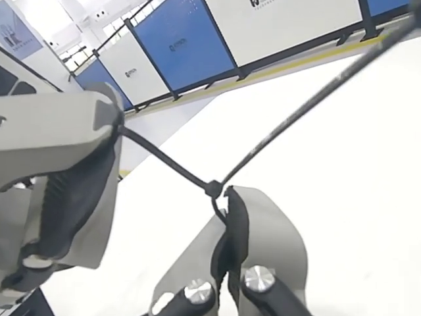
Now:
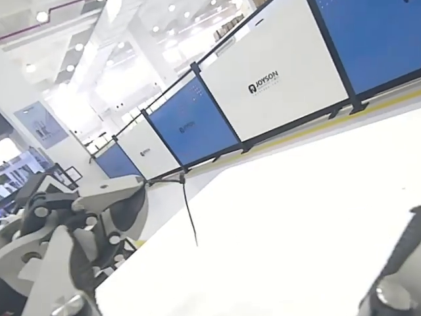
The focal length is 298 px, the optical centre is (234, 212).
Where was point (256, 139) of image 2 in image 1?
[254, 64]
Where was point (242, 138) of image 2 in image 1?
[239, 63]
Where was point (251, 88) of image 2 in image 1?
[253, 0]
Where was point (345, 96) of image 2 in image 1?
[358, 18]
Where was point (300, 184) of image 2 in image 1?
[312, 111]
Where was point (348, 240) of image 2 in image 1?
[371, 178]
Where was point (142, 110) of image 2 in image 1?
[126, 21]
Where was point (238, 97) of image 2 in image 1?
[237, 10]
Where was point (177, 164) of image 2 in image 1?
[167, 90]
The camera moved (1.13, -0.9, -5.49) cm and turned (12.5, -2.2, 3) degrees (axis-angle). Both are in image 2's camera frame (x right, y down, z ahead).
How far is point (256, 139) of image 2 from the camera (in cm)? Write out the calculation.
Same point in image 1: (254, 64)
Lens distortion: small
With the camera's turn undone = (254, 64) rotated by (-12.5, 2.2, -3) degrees = (258, 137)
Disparity in x = 258 - 256 = 2 px, too small to triangulate
Estimated depth ≈ 322.4 cm
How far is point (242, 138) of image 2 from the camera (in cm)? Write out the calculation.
Same point in image 1: (239, 63)
Lens distortion: small
With the camera's turn undone = (239, 63) rotated by (-12.5, 2.2, -3) degrees = (244, 137)
Disparity in x = 244 - 242 = 2 px, too small to triangulate
Estimated depth ≈ 331.8 cm
